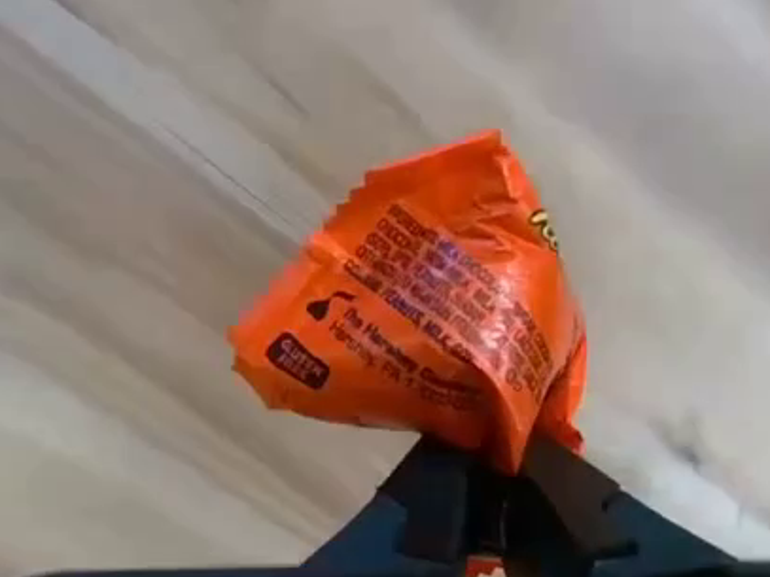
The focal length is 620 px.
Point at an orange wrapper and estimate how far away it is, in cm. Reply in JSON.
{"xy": [409, 332], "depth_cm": 8.3}
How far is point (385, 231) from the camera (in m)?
0.085
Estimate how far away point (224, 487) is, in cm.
15.9
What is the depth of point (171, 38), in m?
0.128
